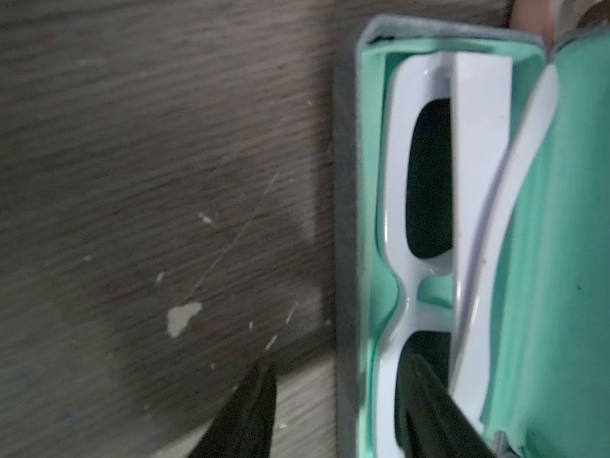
Prompt: More than 6 centimetres between the camera and the white-framed sunglasses at (395, 179)?
Response: Yes.

Prompt: Depth reading at the point at (559, 227)? No need to be exact.
Response: Approx. 9 centimetres.

Prompt: From where this photo was taken, how far away is the point at (477, 216)? No need to be exact.
Response: Approx. 8 centimetres.

Prompt: How far does the point at (111, 210) lie from the point of view of this shot? No need to be exact.
Response: Approx. 7 centimetres.

Prompt: what is distance of the point at (285, 337) to the camera
No need to be exact.
Response: Approx. 10 centimetres.

Prompt: How far from the camera would you say the point at (566, 393) is? No need to be exact.
Response: Approx. 9 centimetres.

Prompt: From where this photo was taken, how far away is the point at (253, 437)? No need to be exact.
Response: Approx. 8 centimetres.

